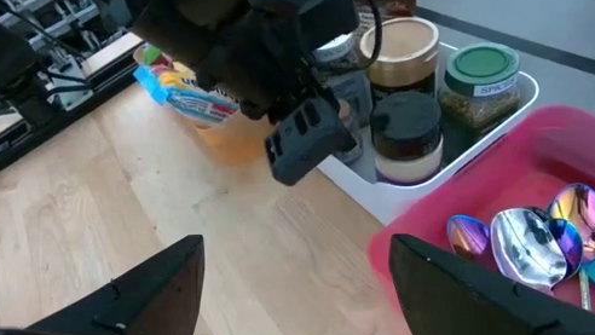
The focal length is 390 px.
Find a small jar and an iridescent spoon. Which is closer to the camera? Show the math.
Small jar: pixel (405, 120), depth ≈ 25.1 cm
Iridescent spoon: pixel (467, 229), depth ≈ 28.6 cm
Comparison: 25.1 < 28.6
Closer to the camera: small jar
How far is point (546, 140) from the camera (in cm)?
29.5
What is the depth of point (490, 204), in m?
0.31
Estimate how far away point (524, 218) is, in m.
0.27
